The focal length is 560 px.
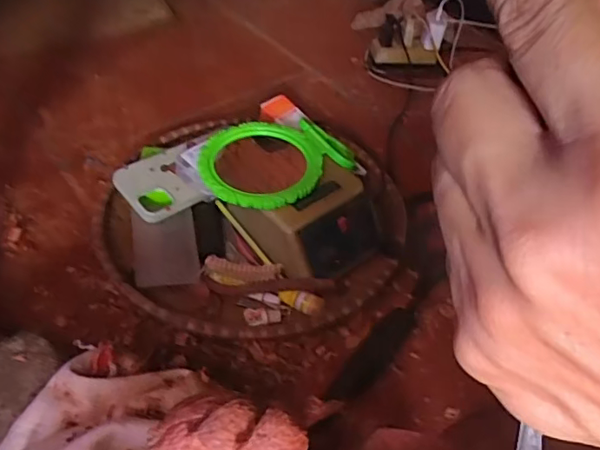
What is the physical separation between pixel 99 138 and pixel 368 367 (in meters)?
0.446

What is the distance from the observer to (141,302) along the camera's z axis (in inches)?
20.70

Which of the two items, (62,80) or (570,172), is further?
(62,80)

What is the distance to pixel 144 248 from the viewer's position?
57.9 cm

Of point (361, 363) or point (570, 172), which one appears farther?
point (361, 363)

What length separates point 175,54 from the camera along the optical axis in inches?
33.38

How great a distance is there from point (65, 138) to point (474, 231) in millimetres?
691

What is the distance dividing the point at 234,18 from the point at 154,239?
522mm

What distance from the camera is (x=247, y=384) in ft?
1.652

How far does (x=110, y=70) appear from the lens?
31.82 inches

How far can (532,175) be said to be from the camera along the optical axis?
0.112 meters

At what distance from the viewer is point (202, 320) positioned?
0.545 metres

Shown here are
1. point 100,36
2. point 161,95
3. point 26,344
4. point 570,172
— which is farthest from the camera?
point 100,36

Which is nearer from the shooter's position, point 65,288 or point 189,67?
point 65,288

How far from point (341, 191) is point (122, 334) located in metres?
0.255

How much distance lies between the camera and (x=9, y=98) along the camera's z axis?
28.81 inches

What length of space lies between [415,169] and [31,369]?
548 millimetres

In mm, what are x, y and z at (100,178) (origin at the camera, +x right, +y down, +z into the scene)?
(-238, -55, 671)

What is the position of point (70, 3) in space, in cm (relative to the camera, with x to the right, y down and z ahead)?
(-37.1, -35.8, 91.3)

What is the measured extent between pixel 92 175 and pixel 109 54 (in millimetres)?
247

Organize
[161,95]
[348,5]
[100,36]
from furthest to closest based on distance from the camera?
[348,5], [100,36], [161,95]

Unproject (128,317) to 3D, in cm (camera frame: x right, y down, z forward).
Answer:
(-16.5, 8.9, 54.1)

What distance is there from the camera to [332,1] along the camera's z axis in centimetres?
102.8
